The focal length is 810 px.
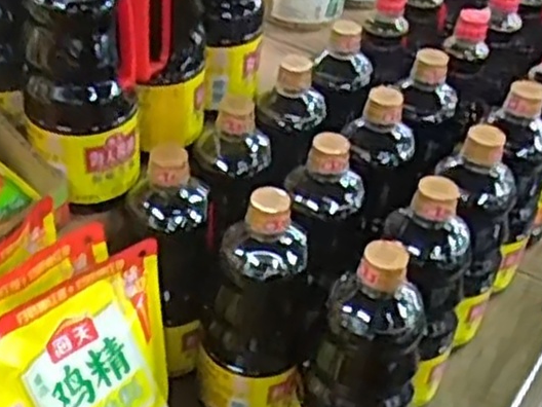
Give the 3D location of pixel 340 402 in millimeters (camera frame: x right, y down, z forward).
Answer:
(57, 164, 669)

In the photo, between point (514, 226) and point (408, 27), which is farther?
point (408, 27)

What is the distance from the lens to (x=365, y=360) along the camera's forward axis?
0.648 metres

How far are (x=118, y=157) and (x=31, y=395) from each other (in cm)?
23.4

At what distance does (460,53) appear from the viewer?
0.998m

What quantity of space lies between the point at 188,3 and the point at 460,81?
395 millimetres

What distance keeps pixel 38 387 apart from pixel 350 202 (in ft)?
1.119

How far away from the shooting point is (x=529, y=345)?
92.4 cm

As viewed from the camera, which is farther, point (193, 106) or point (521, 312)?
point (521, 312)

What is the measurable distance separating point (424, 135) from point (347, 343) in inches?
13.00

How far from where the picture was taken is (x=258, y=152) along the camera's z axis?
0.817 meters

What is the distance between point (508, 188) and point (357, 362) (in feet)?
0.884

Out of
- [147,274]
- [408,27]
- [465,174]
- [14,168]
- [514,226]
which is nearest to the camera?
[147,274]

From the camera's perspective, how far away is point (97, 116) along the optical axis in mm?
695

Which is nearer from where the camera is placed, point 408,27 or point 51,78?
point 51,78

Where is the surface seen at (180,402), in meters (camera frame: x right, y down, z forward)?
(-0.089, 0.194, 0.778)

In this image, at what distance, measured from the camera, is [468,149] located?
30.56 inches

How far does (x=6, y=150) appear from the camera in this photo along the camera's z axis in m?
0.711

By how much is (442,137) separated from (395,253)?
1.049ft

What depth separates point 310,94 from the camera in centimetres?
87.8

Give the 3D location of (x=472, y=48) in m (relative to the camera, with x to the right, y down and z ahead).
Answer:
(0.238, -0.183, 0.987)

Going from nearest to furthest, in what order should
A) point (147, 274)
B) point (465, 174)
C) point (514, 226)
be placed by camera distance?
point (147, 274)
point (465, 174)
point (514, 226)

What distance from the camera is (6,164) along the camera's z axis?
71.5cm
